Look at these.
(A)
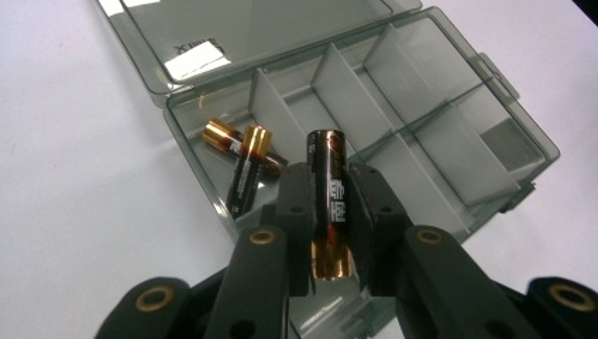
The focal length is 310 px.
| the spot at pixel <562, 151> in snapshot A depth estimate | 0.256 meters |
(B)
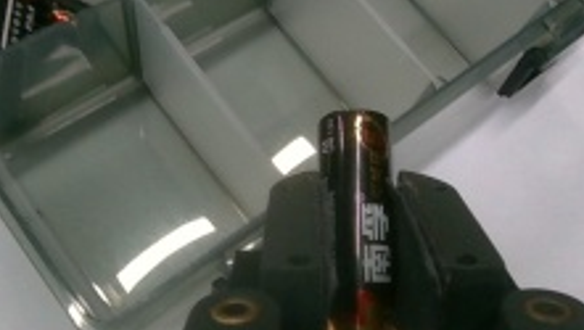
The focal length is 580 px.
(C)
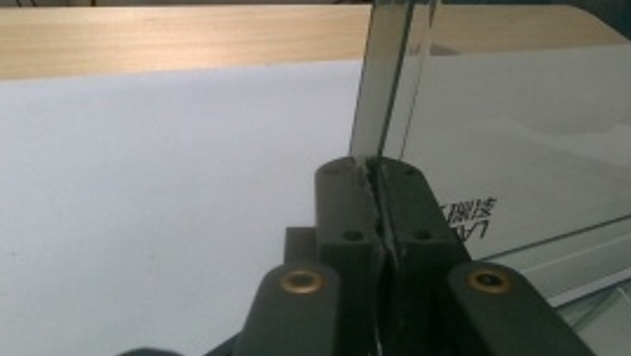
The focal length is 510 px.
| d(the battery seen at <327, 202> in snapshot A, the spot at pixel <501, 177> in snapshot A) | 0.134 meters |
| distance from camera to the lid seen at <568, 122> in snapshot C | 0.149 meters |
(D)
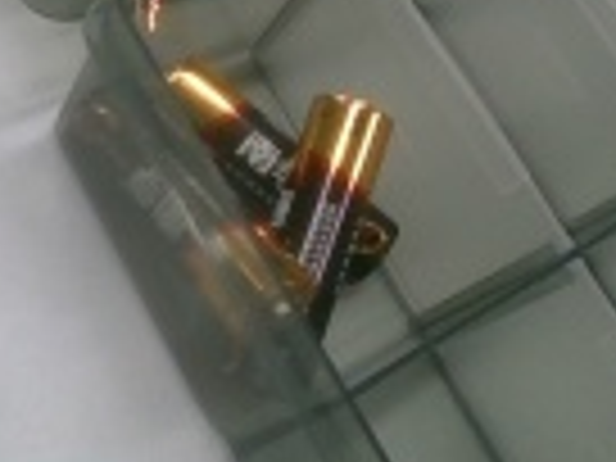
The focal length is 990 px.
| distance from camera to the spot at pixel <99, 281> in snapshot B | 0.152 meters |
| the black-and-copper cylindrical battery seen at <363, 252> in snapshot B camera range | 0.098 meters |
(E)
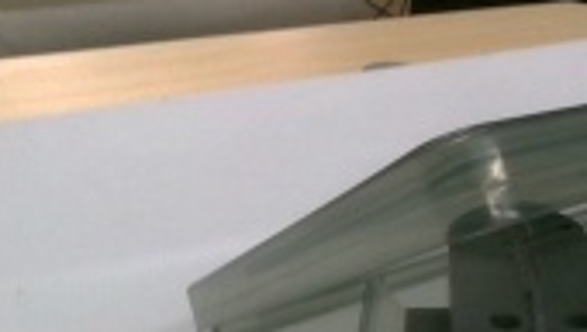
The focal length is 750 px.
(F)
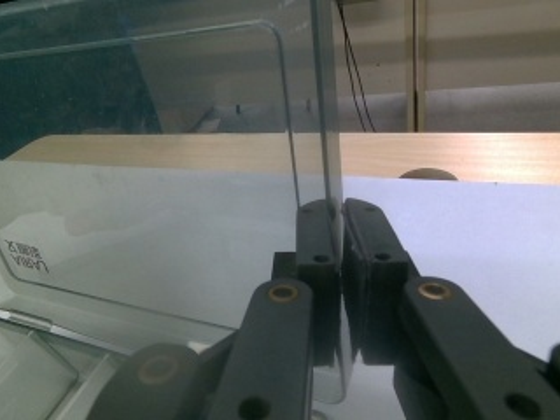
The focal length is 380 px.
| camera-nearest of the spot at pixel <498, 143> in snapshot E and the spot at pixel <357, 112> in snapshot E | the spot at pixel <498, 143> in snapshot E |
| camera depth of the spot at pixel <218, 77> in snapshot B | 0.180 meters |
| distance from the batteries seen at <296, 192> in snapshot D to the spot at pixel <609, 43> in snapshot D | 0.075 meters |
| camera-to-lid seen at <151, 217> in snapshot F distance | 0.166 meters |
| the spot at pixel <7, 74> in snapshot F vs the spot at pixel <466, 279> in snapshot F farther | the spot at pixel <466, 279> in snapshot F |
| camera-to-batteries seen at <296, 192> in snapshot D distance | 0.156 meters |
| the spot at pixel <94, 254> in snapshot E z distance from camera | 0.280 meters |
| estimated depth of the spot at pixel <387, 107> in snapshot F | 1.479 meters |
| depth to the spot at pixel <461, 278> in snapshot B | 0.073 meters |
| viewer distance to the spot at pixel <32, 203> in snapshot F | 0.191 meters |
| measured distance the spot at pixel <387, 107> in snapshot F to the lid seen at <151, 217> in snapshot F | 1.456 meters |
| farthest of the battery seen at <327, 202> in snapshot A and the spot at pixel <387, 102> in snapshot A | the spot at pixel <387, 102> in snapshot A |
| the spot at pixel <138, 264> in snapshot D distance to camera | 0.163 meters |
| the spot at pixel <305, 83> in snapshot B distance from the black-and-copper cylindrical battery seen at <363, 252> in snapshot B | 0.097 meters |
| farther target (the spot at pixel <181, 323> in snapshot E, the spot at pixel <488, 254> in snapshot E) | the spot at pixel <181, 323> in snapshot E |
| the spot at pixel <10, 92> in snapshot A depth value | 0.161 meters |
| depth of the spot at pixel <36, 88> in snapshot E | 0.420 meters |
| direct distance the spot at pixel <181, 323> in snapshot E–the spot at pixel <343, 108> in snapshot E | 0.163 meters |
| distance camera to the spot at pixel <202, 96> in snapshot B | 0.138 meters |
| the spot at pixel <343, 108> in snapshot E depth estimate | 0.381 meters |
